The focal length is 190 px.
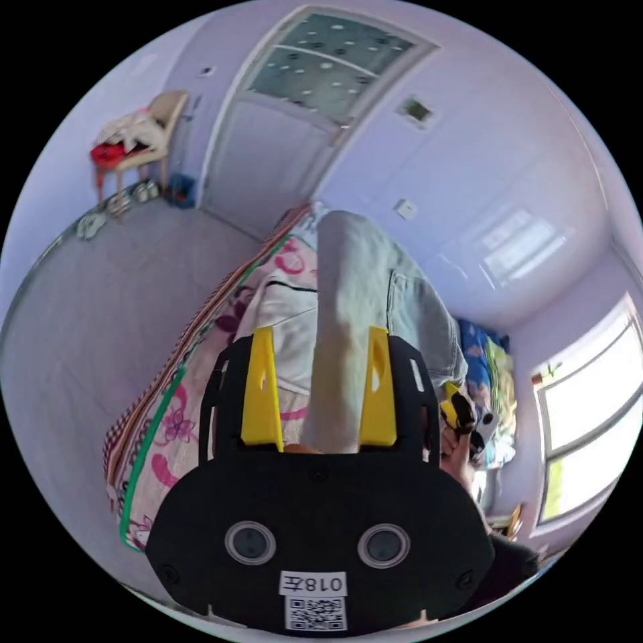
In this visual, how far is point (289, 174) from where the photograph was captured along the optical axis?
100.7 centimetres

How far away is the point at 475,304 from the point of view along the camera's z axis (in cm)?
137.8

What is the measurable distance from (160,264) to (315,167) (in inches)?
48.08

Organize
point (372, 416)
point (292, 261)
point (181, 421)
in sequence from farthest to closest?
point (292, 261) → point (181, 421) → point (372, 416)

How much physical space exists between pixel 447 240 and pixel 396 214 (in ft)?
1.360

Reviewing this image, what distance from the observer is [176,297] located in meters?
0.972

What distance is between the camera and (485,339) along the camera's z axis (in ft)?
4.185

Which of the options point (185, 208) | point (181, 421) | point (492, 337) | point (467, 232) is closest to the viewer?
point (181, 421)

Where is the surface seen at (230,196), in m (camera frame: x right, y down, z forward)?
(-0.742, -1.031, 1.173)

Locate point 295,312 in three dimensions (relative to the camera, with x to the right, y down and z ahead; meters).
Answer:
(-0.074, -0.038, 0.497)

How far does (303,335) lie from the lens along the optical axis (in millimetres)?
476

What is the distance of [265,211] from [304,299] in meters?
1.115

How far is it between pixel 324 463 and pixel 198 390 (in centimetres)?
38.8

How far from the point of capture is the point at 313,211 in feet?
3.203

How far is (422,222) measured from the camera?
3.468 feet

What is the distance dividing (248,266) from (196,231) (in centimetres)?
116.9

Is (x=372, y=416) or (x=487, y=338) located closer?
(x=372, y=416)

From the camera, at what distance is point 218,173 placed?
1033 mm

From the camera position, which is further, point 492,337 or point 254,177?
point 492,337

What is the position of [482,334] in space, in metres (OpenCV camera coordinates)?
(1.424, 0.072, 1.322)

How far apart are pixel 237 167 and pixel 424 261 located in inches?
61.95

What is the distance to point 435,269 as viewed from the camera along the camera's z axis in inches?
50.44

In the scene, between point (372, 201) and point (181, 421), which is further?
point (372, 201)
